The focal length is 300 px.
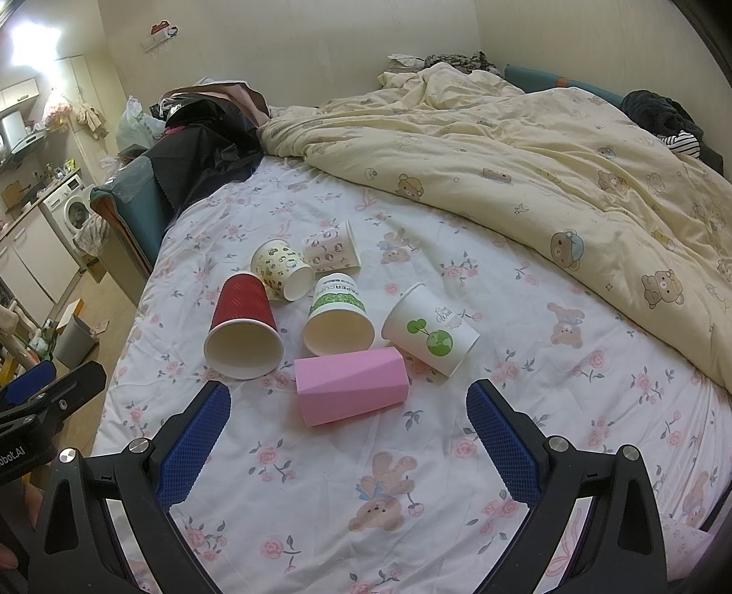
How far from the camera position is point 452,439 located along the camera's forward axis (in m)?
0.239

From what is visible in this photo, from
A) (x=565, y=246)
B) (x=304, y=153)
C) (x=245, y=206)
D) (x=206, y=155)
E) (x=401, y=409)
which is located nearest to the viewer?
(x=401, y=409)

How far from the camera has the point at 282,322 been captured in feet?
1.206

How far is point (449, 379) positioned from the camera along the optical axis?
282 millimetres

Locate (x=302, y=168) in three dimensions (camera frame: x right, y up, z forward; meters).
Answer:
(-0.169, 0.350, 0.736)

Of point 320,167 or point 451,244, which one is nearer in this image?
point 451,244

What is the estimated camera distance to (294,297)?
38.8cm

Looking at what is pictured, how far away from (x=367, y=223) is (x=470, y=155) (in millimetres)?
236

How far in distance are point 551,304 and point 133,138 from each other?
4.549 ft

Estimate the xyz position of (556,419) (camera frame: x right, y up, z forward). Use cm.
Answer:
(18.3, -11.5, 22.1)

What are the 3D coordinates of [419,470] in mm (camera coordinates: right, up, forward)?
(48, -150, 222)

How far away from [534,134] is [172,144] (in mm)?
953

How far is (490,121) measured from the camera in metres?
0.666

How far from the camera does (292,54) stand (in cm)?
110.1

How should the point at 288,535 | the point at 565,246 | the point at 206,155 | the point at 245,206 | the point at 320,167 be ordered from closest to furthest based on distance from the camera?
the point at 288,535, the point at 565,246, the point at 245,206, the point at 320,167, the point at 206,155

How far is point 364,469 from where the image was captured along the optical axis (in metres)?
0.230

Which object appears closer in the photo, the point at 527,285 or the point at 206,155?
the point at 527,285

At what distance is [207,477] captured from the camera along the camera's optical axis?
22.5 centimetres

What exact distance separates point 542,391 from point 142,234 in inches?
28.92

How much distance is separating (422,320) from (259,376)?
0.192m

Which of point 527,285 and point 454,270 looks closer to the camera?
point 527,285

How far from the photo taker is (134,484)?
45 millimetres

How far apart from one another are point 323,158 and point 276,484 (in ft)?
2.140
